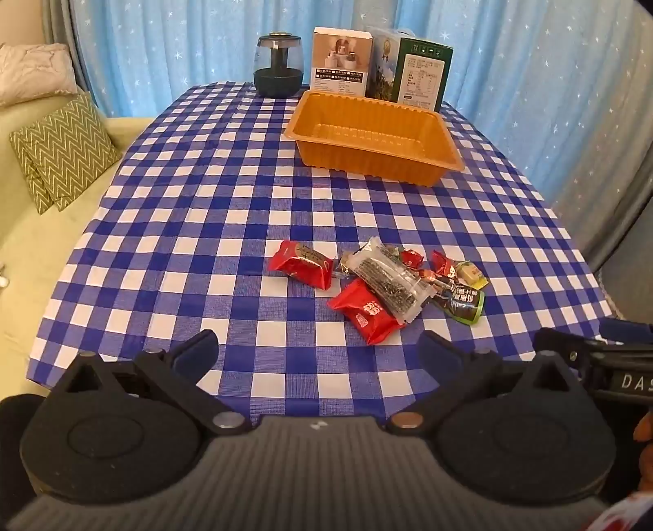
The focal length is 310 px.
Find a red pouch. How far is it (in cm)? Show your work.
Location: (298, 260)
Opposite edges: (276, 253), (331, 274)
Apparent size = sqrt((331 - 276)**2 + (274 - 253)**2) = 59 px
True size ~ 6.1 cm
Depth = focal length * true size / apparent size = 310 * 6.1 / 59 = 32.1 cm
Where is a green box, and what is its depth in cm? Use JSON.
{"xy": [409, 69], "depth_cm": 52.9}
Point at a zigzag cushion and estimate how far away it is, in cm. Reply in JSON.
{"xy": [69, 146], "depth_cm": 81.7}
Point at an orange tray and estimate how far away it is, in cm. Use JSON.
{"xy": [350, 133], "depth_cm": 55.4}
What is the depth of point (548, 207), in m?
0.473
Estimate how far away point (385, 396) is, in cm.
24.4
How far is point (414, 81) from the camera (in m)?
0.552
